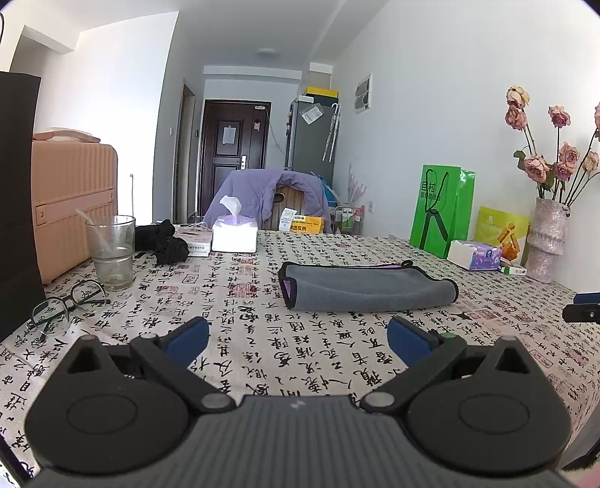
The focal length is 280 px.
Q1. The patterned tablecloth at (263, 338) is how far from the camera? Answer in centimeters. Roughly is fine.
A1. 32 cm

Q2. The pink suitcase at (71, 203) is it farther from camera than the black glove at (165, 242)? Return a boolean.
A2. false

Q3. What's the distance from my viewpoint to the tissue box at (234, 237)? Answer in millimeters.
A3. 616 mm

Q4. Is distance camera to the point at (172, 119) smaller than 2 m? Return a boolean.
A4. false

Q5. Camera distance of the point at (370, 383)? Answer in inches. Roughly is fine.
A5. 10 in

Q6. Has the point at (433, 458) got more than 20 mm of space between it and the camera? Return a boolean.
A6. true

